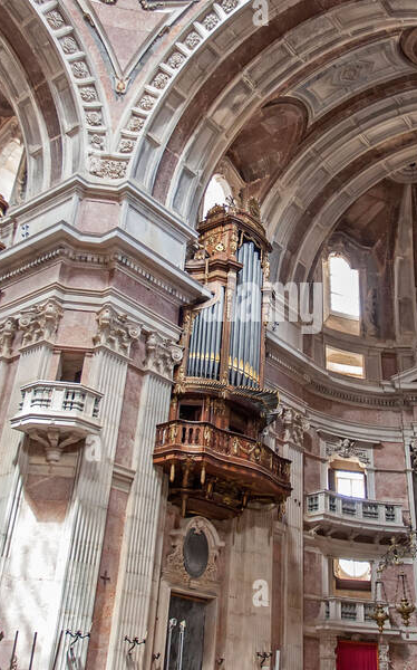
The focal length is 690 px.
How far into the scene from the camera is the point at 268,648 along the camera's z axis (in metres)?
15.1

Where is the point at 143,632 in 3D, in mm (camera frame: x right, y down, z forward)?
(-1152, 5423, 12578)

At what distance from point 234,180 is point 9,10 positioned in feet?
23.1

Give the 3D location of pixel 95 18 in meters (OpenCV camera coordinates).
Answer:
(-2.66, -7.62, 17.25)

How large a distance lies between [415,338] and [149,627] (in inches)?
483

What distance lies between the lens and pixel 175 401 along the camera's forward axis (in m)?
15.5

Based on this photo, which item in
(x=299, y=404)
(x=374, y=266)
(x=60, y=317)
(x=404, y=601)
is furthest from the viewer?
(x=374, y=266)

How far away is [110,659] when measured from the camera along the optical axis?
11.8 meters

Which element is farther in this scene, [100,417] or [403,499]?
[403,499]

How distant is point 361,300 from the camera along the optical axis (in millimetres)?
21951

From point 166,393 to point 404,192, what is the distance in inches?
471

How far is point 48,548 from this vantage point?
12044 millimetres

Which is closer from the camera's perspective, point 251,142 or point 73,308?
point 73,308

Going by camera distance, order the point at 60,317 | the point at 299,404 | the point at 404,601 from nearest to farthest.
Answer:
the point at 404,601 → the point at 60,317 → the point at 299,404

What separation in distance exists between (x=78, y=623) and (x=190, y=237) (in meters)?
9.13

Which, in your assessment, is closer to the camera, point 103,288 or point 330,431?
point 103,288

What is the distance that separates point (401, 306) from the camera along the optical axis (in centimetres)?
2166

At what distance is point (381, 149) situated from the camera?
67.6 feet

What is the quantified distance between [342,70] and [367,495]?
11.6 metres

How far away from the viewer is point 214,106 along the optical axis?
1762 centimetres

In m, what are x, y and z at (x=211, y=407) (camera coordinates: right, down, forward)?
(0.11, 1.60, 15.30)

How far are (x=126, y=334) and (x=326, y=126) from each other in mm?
9559

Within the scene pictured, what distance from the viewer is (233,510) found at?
15.9 metres
